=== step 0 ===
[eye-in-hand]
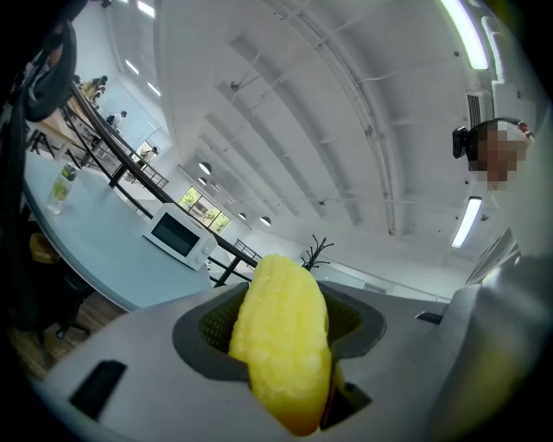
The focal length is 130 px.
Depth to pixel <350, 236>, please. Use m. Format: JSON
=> {"value_m": 4.04}
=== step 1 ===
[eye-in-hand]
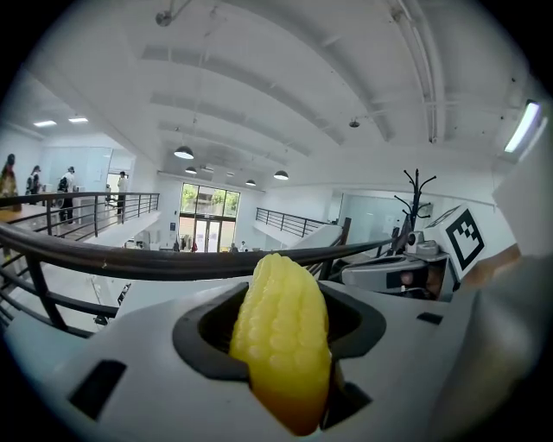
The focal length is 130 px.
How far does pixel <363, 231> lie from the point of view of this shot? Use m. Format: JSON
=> {"value_m": 4.73}
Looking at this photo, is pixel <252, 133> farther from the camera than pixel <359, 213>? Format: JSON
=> {"value": false}
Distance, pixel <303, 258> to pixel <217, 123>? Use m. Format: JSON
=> {"value_m": 4.71}
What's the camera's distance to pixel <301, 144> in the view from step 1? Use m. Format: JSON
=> {"value_m": 4.37}
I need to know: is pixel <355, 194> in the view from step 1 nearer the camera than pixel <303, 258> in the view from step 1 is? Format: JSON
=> {"value": false}
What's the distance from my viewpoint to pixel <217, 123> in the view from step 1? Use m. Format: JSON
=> {"value_m": 3.36}
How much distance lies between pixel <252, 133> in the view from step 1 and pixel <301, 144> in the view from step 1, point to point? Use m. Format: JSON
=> {"value_m": 1.77}
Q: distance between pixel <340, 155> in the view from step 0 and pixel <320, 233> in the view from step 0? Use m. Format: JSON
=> {"value_m": 3.15}
